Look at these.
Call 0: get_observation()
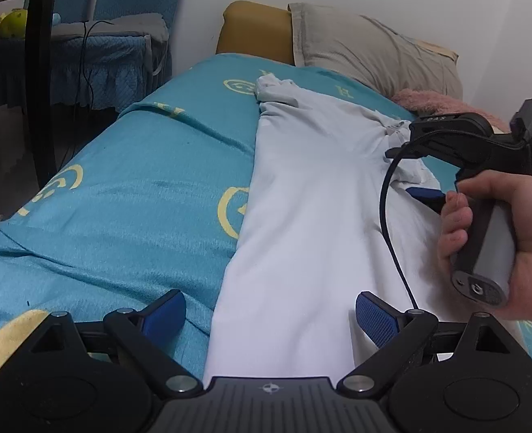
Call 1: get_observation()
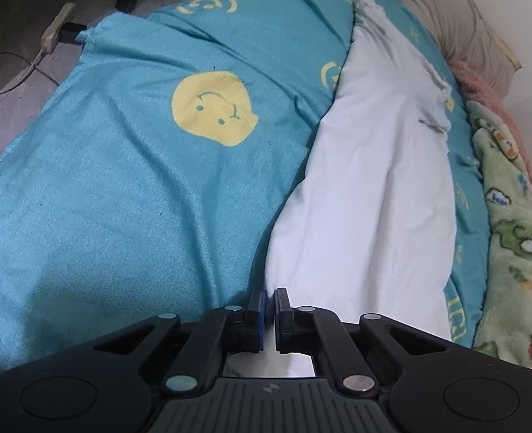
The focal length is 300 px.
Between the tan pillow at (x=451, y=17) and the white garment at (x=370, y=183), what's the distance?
approximately 963 mm
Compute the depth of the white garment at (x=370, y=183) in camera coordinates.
approximately 269 mm
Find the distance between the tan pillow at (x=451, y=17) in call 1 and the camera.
approximately 720 mm
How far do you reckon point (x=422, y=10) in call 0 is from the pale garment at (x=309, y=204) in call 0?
approximately 1188 mm
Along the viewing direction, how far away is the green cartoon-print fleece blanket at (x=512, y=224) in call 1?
approximately 534 mm
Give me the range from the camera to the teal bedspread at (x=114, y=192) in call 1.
approximately 168 mm
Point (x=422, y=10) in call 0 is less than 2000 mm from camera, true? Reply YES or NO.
YES
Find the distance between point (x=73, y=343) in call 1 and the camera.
approximately 126 mm
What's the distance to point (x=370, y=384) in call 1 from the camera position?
approximately 57 mm
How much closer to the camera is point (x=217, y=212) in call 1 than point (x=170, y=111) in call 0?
156 mm
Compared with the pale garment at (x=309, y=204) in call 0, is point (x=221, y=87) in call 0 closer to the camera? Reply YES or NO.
NO
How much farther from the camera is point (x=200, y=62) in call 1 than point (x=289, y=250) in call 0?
43 mm
